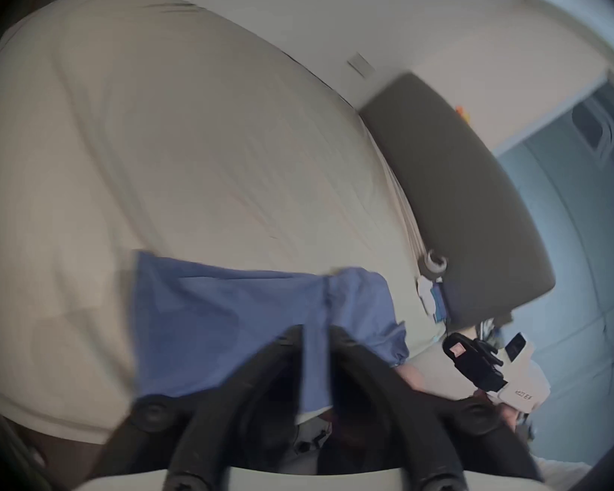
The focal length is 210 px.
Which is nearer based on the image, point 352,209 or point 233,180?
point 233,180

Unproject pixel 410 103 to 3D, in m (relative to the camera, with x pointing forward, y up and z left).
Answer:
(0.992, 0.848, -0.613)

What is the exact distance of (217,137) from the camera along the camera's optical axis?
1.020ft

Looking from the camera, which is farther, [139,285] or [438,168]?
[438,168]

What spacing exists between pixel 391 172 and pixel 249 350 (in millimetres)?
1093

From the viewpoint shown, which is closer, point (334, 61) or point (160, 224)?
point (160, 224)

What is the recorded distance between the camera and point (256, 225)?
298mm

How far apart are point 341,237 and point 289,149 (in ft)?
0.751

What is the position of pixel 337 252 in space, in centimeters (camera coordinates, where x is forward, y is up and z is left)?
(40.5, -1.3, -5.8)

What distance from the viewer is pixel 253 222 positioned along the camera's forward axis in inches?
11.72

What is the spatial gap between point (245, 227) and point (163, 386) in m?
0.217

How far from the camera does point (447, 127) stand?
2.673 ft

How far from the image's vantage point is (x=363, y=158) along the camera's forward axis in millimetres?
805

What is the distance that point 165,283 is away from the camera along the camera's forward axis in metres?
0.185

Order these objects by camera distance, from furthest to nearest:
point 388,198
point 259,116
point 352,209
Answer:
point 388,198 > point 352,209 > point 259,116

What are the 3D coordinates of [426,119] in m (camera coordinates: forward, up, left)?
(0.907, 0.682, -0.651)

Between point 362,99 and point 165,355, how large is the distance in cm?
164.4

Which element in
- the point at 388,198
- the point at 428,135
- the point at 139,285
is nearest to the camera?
the point at 139,285

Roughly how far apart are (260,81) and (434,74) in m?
1.213

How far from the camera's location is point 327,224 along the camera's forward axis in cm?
42.1

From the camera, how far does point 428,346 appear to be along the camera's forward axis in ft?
1.795

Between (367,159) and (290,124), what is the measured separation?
1.514ft

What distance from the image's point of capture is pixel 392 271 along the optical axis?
53.8cm
